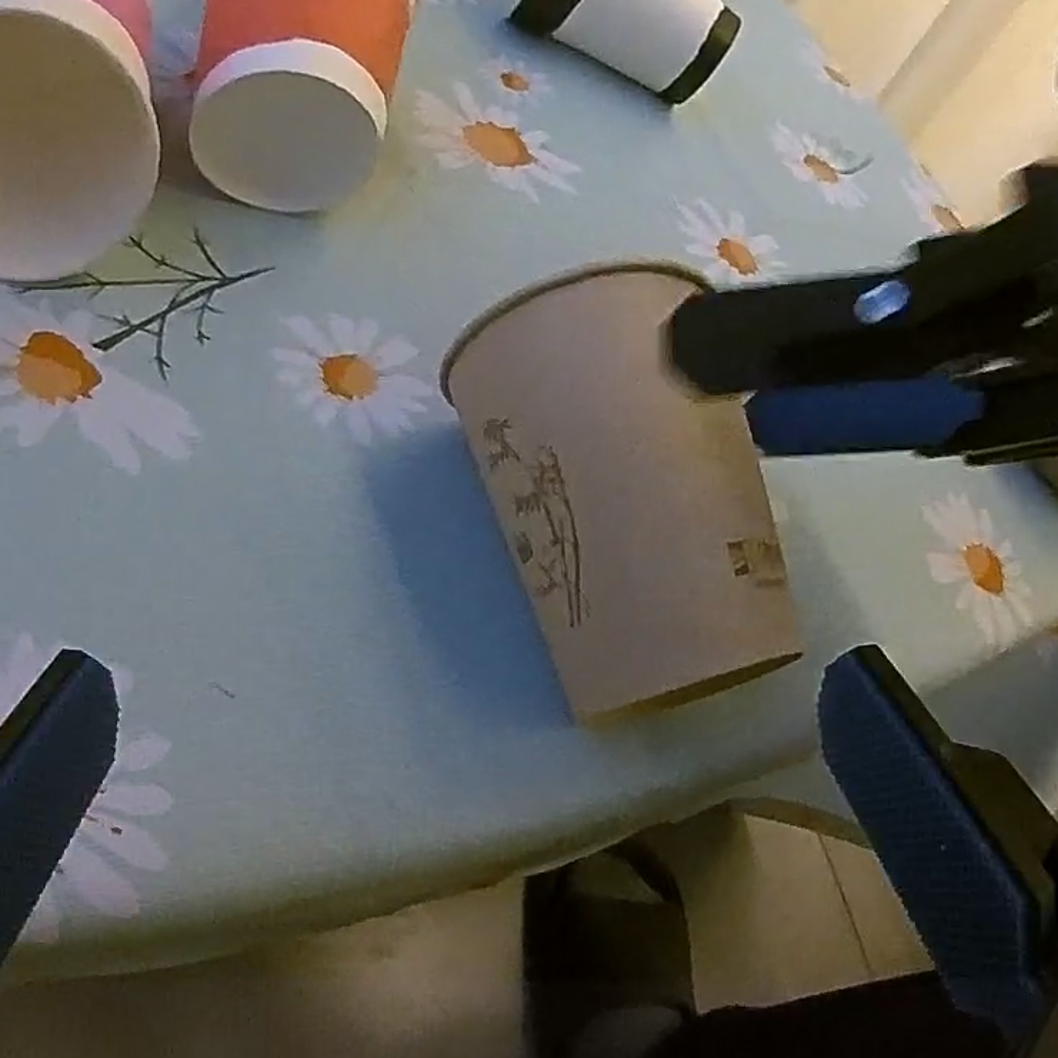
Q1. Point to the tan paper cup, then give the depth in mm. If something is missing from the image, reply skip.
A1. x=618, y=486, 168 millimeters

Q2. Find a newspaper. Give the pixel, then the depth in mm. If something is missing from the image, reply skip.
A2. skip

